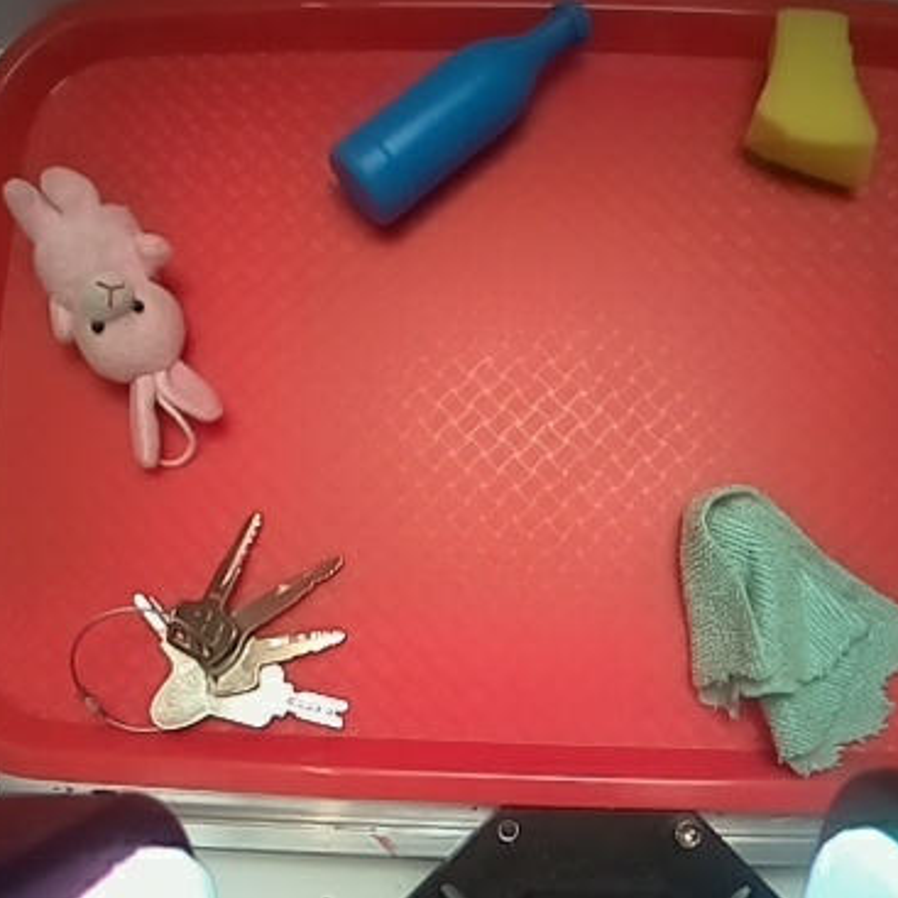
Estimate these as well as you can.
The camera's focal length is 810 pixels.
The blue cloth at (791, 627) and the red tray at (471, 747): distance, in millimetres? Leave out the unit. 118
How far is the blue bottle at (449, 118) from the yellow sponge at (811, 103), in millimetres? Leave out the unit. 136
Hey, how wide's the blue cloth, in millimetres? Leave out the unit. 65
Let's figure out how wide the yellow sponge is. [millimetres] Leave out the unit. 39
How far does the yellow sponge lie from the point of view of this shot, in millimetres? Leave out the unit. 292
